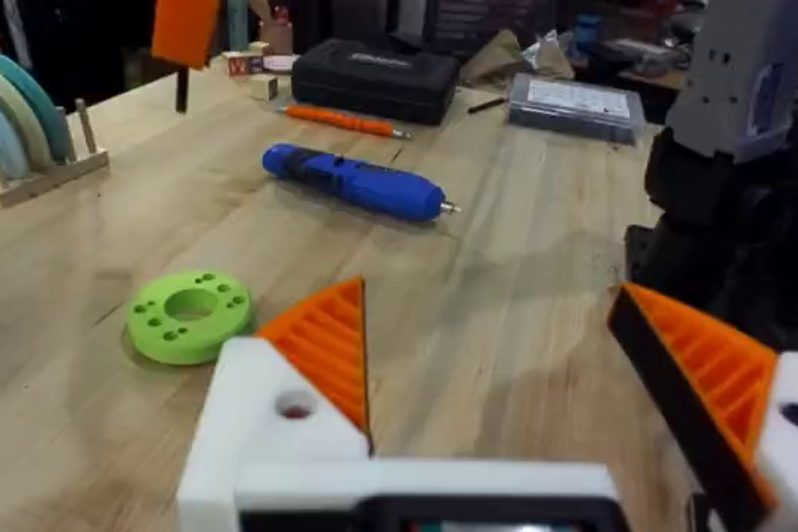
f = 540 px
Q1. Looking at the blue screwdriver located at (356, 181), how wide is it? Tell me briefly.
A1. For the blue screwdriver located at (356, 181), the width is 4.8 centimeters.

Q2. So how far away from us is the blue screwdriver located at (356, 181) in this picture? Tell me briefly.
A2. In camera coordinates, the blue screwdriver located at (356, 181) has a depth of 55.5 centimeters.

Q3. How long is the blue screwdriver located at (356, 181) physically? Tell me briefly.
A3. The longest visible dimension of the blue screwdriver located at (356, 181) is 22.1 centimeters.

